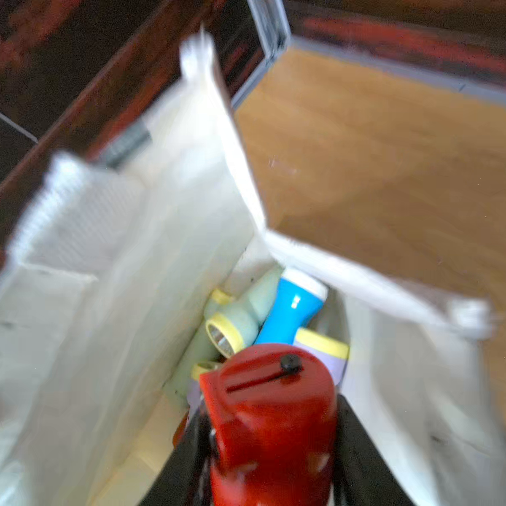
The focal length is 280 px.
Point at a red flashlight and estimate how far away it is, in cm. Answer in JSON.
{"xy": [269, 407], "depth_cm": 7.6}
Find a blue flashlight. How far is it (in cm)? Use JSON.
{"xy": [290, 312], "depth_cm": 25.6}
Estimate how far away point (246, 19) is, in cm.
49.5
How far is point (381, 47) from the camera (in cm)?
42.4
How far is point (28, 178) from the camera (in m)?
0.404
